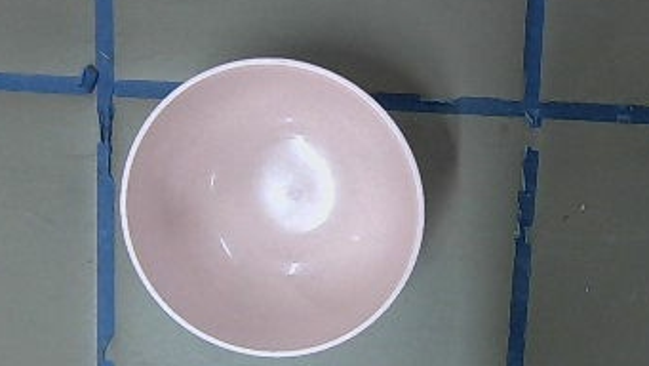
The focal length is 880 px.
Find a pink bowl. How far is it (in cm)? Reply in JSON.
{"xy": [273, 195], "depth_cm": 49.6}
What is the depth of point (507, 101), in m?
0.498
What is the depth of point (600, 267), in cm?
51.3
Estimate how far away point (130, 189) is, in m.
0.436
